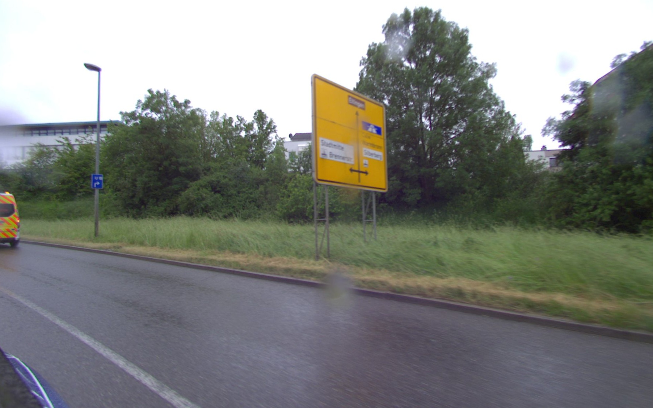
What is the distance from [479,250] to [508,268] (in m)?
1.85

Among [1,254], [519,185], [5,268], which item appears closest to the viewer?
[5,268]

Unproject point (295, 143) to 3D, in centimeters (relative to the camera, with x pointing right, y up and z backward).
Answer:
(-485, 942, -5731)

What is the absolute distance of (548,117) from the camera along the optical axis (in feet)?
60.1

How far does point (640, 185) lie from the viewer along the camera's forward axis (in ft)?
45.6

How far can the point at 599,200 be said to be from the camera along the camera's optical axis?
15.0 metres

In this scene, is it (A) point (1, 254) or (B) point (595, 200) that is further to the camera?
(B) point (595, 200)

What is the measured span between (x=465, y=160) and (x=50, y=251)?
21036 millimetres

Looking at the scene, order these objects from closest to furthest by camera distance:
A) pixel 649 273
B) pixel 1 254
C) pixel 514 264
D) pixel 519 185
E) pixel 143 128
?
pixel 649 273 → pixel 514 264 → pixel 1 254 → pixel 519 185 → pixel 143 128

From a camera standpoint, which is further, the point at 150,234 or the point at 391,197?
the point at 391,197

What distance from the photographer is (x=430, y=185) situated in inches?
927

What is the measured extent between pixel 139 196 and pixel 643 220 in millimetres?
29799

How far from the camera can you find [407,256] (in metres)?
7.50

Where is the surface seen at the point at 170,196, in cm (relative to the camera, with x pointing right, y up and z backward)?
(-1186, 56, -2739)

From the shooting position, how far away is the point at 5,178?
39.5 m

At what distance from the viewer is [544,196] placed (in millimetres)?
20219

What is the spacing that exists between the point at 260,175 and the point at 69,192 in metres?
24.0

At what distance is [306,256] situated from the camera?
29.6 feet

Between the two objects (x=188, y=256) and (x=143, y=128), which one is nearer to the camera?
(x=188, y=256)

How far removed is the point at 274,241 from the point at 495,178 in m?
18.5

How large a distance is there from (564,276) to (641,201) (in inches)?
538

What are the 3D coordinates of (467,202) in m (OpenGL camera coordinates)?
(7.70, 0.07, -19.74)

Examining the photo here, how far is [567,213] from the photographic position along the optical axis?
18.7 metres
